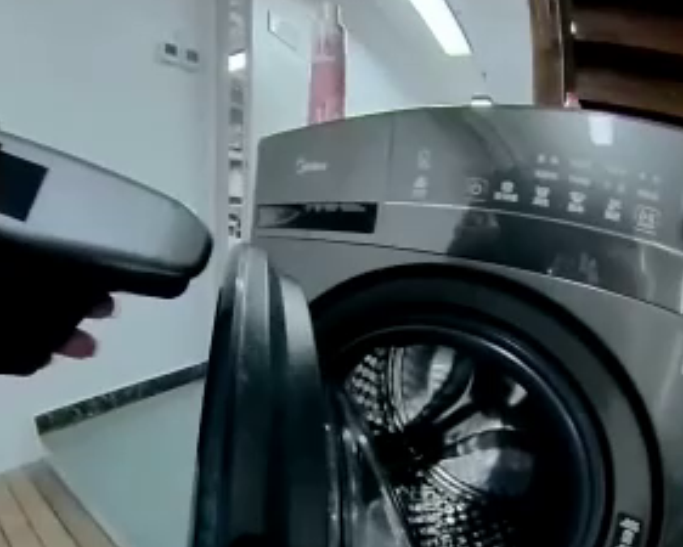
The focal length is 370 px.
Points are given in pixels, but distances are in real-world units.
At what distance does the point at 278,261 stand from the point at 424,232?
0.192 m

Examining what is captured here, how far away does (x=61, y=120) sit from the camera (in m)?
1.059

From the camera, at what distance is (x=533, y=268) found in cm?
31.3

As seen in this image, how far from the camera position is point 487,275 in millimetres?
333

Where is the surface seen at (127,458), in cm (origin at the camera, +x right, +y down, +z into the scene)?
(-71.9, 61.7, 100.0)

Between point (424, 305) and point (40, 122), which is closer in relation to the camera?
point (424, 305)

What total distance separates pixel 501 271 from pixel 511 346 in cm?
6.4

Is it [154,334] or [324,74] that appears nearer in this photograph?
[324,74]

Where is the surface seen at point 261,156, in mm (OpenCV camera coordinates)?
(-100, -159, 505)

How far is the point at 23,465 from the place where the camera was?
2.838 feet

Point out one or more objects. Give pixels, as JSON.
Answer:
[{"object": "drum", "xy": [480, 438]}]

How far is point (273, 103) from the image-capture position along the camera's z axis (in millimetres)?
1861

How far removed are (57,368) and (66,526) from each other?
0.608 meters

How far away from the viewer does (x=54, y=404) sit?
1023 mm

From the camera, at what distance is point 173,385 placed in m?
1.549

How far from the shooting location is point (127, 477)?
0.909 metres

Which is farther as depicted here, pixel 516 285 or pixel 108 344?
pixel 108 344

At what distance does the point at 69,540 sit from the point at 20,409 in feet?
1.843
